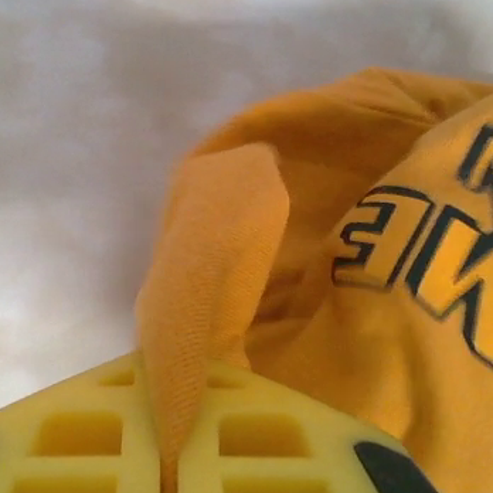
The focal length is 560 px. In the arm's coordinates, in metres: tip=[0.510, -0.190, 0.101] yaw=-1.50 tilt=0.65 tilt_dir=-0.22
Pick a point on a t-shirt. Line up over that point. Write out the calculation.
T-shirt: pixel (397, 244)
Where the gripper would land: (114, 331)
Gap right in the image ~ 0.063 m
Gap up in the image ~ 0.025 m
Image right, in the arm's axes = (cos(yaw), sin(yaw)) = (cos(-1.50), sin(-1.50)) = (0.071, -0.997)
Image up, in the arm's axes = (-sin(yaw), cos(yaw)) = (0.997, 0.071)
Move = gap right * image right + gap up * image up = 0.063 * (0.071, -0.997) + 0.025 * (0.997, 0.071) = (0.029, -0.061) m
Target = tip + move = (0.510, -0.190) + (0.029, -0.061) = (0.539, -0.251) m
Distance to move = sqrt(0.029**2 + (-0.061)**2) = 0.068 m
Lined up before moving (within 0.02 m)? 0.068 >= 0.02, so no
